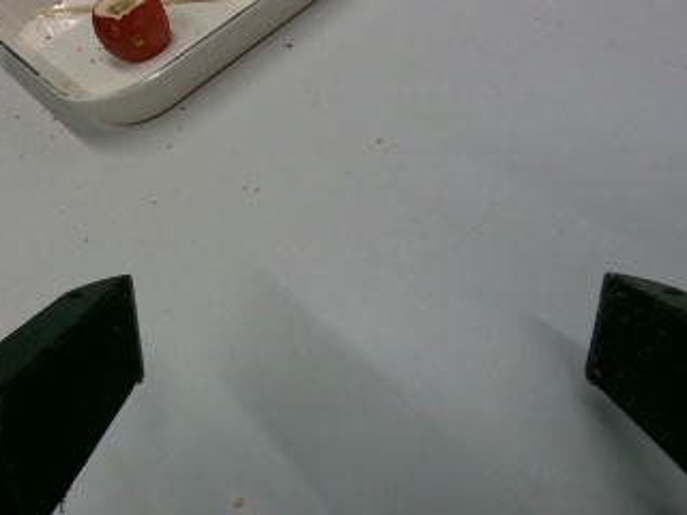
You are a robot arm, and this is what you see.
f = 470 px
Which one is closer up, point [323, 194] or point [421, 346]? Point [421, 346]
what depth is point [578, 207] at Around 12.8cm
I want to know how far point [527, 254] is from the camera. Around 12.2cm
